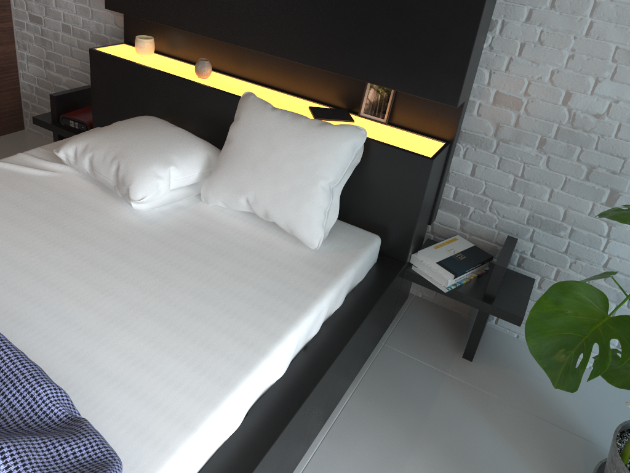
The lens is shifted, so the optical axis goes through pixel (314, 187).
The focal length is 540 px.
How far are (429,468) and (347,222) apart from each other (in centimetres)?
89

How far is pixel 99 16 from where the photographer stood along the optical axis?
2786 mm

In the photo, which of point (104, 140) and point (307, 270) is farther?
point (104, 140)

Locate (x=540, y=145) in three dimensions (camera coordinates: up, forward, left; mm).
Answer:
(154, 1977, -820)

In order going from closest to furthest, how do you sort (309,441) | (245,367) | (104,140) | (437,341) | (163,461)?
(163,461) → (245,367) → (309,441) → (104,140) → (437,341)

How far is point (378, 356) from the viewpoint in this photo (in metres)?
2.08

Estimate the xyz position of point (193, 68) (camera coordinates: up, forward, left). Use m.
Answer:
(0.54, 2.44, 0.55)

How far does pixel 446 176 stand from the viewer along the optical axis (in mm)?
2151

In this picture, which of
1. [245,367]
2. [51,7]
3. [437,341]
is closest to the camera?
[245,367]

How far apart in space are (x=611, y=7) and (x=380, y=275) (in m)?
1.16

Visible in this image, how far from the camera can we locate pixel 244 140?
196 centimetres

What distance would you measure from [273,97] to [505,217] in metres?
1.04

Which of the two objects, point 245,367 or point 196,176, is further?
point 196,176

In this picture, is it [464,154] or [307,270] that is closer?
[307,270]

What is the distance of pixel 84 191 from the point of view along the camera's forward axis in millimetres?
2011

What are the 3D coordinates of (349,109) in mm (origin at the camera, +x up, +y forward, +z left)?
(319, 2209, -139)

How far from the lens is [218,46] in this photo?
2.41 meters

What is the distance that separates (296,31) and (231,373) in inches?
50.9

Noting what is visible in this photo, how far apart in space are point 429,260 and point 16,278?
4.51 ft

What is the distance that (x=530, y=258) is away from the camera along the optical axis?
214 cm

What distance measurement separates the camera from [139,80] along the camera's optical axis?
240 centimetres

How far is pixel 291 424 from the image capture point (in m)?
1.38

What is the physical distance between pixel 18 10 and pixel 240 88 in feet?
5.51
